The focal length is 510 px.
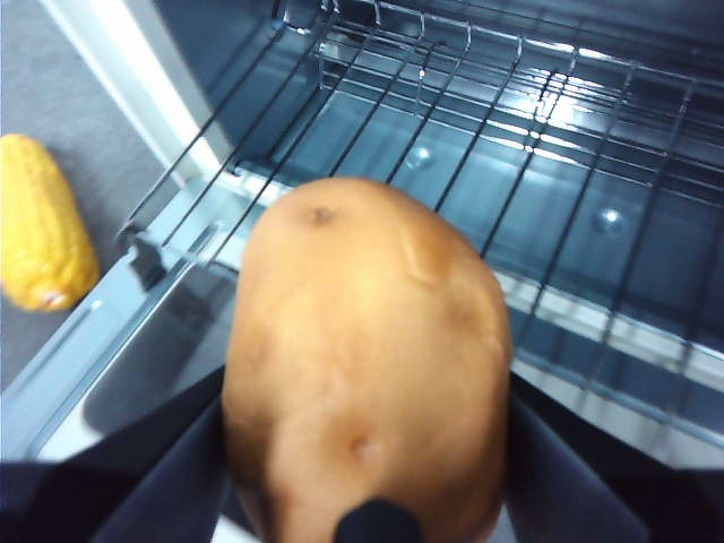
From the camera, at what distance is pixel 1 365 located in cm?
27.4

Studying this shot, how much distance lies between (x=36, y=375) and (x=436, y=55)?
0.244 meters

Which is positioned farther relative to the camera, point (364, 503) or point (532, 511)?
point (532, 511)

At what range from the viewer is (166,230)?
250 mm

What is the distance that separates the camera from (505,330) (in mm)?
96

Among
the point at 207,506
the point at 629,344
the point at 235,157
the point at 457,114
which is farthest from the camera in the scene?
the point at 457,114

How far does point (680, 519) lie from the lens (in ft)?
0.203

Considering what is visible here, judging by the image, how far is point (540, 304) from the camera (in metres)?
0.204

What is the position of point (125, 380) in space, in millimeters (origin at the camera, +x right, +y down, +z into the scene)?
(-120, 54, 251)

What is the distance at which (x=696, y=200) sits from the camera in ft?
0.777

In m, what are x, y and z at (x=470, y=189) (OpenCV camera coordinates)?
(0.052, -0.042, 0.266)

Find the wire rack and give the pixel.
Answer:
[509, 136]

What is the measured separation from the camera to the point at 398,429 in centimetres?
7.9

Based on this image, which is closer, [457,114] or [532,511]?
[532,511]

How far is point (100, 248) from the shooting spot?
0.964ft

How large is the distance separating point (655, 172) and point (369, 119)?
148 millimetres

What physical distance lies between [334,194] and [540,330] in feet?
0.469

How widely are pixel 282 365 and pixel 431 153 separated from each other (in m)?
0.214
